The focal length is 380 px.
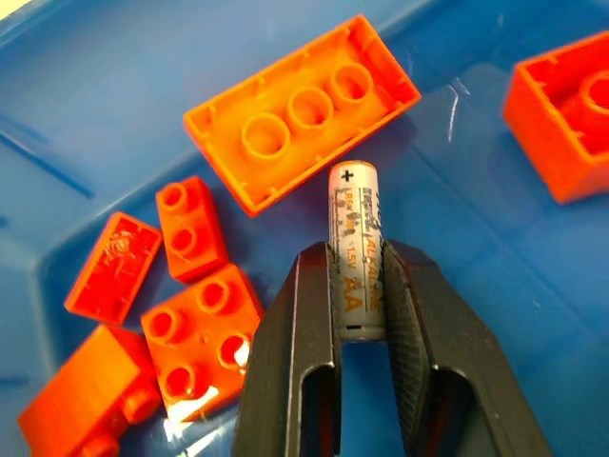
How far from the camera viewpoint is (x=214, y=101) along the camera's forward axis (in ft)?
0.342

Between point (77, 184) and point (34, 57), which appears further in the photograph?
point (77, 184)

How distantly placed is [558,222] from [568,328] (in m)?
0.030

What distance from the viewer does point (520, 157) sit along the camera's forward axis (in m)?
0.114

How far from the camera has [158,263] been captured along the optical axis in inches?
4.78

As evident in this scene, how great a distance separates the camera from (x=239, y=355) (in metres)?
0.096

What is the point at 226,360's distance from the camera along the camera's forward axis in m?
0.094

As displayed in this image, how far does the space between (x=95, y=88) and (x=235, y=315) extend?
0.075 m

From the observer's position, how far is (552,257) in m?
0.101

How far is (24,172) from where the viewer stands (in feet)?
0.361

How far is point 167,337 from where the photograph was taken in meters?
0.097

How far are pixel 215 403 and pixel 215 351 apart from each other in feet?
0.042

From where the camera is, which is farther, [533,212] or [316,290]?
[533,212]

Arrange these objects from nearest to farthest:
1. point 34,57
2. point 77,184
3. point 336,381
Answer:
point 336,381 < point 34,57 < point 77,184

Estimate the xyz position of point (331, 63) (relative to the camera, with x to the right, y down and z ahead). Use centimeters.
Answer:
(1.0, -5.1, 11.6)

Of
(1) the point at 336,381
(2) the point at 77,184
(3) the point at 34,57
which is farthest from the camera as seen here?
(2) the point at 77,184

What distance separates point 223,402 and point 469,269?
0.247ft

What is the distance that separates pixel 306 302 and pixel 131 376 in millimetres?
54

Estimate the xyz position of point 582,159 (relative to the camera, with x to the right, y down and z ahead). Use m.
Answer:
(0.069, -0.017, 0.090)

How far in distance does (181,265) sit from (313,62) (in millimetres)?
73

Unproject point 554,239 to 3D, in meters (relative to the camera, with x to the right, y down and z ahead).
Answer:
(0.071, 0.003, 0.103)

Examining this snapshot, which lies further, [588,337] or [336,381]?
[588,337]

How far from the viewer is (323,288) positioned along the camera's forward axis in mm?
75
